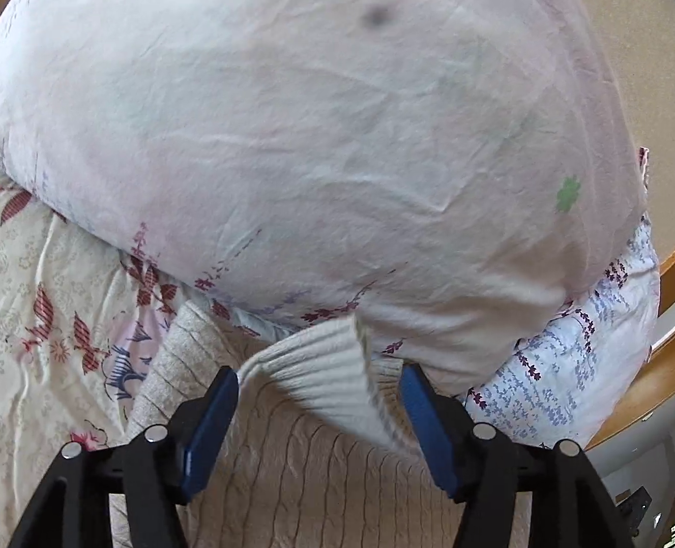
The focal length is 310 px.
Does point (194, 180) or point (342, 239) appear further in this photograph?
point (342, 239)

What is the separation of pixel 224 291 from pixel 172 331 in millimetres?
37

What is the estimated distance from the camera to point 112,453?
2.37 inches

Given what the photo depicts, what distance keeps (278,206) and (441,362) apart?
0.171m

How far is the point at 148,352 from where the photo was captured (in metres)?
0.131

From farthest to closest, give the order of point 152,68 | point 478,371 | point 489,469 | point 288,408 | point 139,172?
point 478,371
point 288,408
point 139,172
point 152,68
point 489,469

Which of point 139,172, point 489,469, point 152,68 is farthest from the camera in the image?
point 139,172

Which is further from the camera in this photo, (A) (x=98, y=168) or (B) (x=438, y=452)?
(A) (x=98, y=168)

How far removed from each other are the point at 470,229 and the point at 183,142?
122mm

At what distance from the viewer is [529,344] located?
292 millimetres

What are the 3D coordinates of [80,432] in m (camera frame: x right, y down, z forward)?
(-0.106, 0.064, 0.084)

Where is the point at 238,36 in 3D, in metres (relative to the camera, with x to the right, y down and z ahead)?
(-0.031, -0.079, 0.078)

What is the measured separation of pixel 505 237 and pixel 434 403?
0.310 feet

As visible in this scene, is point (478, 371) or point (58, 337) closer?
point (58, 337)

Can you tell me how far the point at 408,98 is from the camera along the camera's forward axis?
0.316ft

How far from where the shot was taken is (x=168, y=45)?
0.244ft

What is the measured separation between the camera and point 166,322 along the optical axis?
0.148 meters

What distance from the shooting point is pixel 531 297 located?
186 mm

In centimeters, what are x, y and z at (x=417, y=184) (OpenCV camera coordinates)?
(3.1, -3.5, 11.5)

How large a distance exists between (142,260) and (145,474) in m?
0.126

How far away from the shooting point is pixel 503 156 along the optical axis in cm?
11.3

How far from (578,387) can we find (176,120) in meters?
0.454

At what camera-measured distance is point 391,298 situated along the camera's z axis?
0.157 meters
